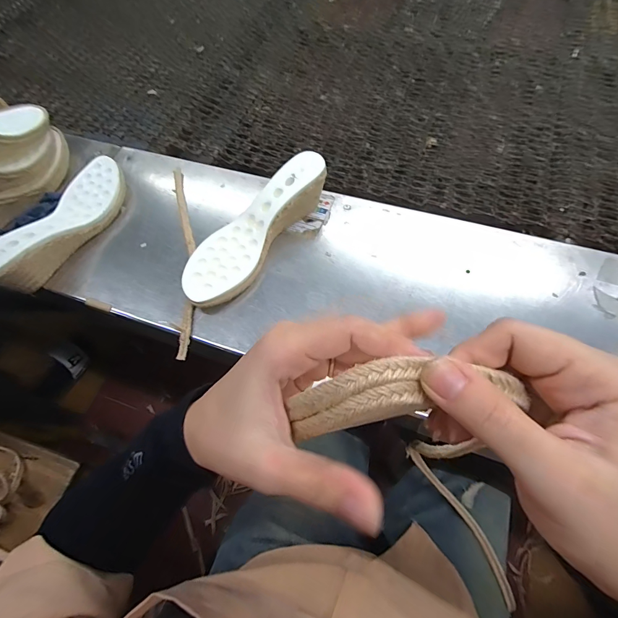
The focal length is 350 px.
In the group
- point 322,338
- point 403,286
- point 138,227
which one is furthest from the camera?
point 138,227

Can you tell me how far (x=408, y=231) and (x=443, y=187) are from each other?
12.1cm

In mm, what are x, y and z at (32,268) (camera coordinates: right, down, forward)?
(-338, -50, 423)

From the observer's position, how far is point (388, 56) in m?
0.69

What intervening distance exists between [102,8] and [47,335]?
101.1cm

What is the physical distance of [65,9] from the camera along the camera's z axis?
83.6cm

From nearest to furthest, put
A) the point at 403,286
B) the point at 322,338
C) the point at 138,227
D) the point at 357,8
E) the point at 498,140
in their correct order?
the point at 322,338
the point at 403,286
the point at 138,227
the point at 498,140
the point at 357,8

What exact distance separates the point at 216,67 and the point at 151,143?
23.3 centimetres

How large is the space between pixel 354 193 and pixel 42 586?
0.52m

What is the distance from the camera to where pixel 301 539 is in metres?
0.43

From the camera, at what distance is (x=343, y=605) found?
334mm

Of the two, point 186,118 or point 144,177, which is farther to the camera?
point 186,118

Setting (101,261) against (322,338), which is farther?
(101,261)

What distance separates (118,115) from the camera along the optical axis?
642 millimetres

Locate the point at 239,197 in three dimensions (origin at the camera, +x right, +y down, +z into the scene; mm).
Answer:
(-100, -159, 502)

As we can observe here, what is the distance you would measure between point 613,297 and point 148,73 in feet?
2.86

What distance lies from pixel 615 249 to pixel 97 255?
0.69 meters

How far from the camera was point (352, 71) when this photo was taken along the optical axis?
67.2cm

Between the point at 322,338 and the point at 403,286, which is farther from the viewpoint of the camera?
the point at 403,286

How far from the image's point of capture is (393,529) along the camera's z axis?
473 mm

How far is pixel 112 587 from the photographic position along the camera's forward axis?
24.1 centimetres

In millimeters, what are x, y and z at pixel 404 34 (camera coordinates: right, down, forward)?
(193, -554, 717)

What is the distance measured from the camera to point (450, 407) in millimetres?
138
